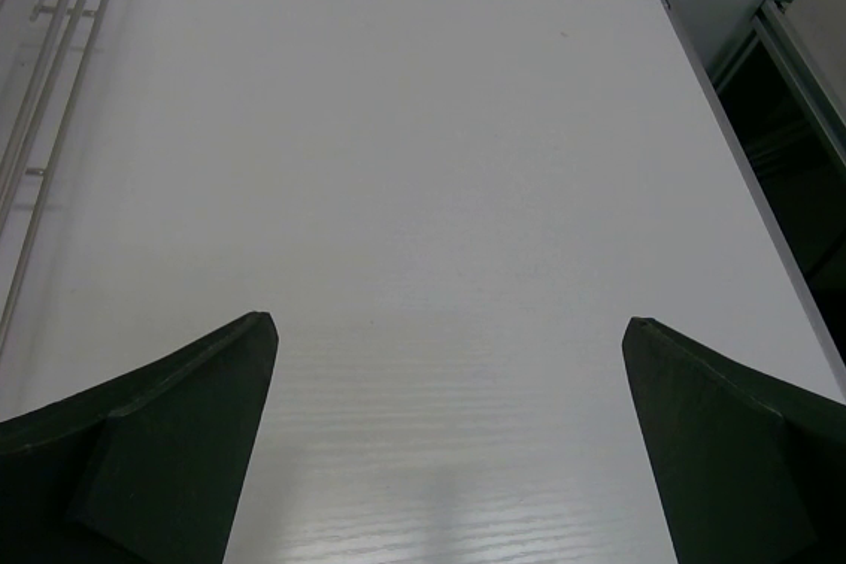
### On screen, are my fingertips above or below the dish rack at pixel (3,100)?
below

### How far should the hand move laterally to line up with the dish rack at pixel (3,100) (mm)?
225 mm to the left

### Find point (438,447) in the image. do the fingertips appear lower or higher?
higher

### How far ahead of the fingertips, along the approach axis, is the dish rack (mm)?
about 171 mm

